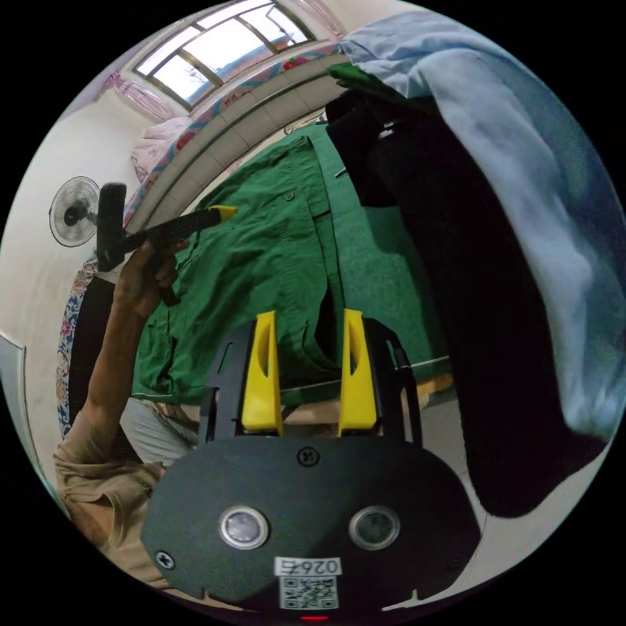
Q: How much further away from here is the surface at (x=204, y=308) than the surface at (x=343, y=260)?
A: approx. 10 centimetres
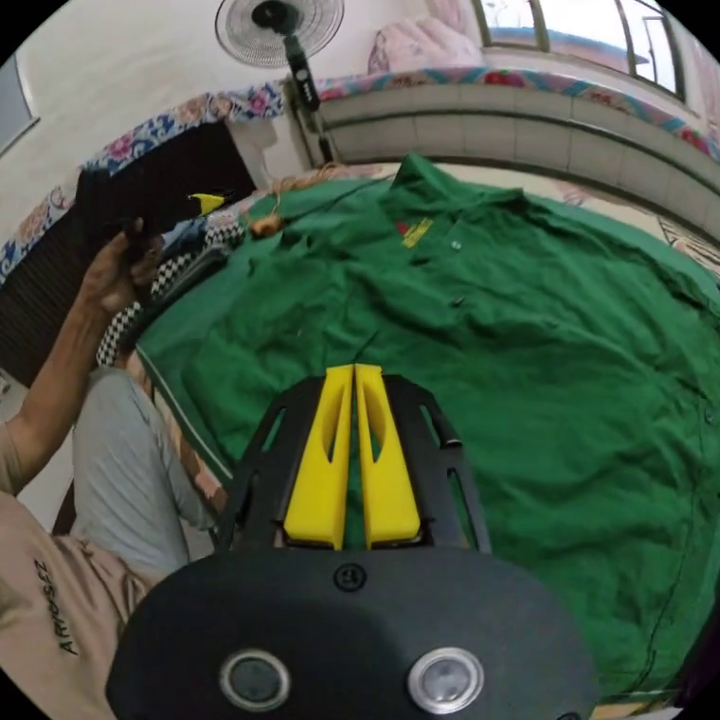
Q: How much further away from here is the surface at (x=377, y=293) than the surface at (x=294, y=571)?
A: approx. 39 centimetres
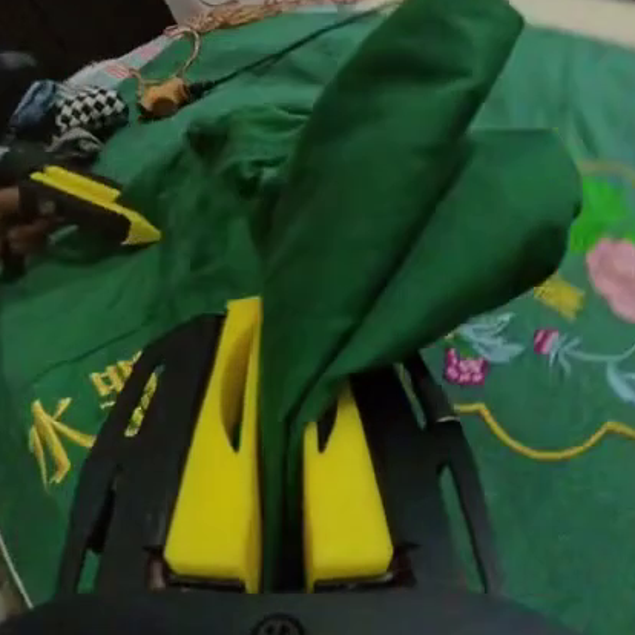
Q: How much further away from here is the surface at (x=545, y=88) than the surface at (x=597, y=364)?
A: approx. 18 centimetres
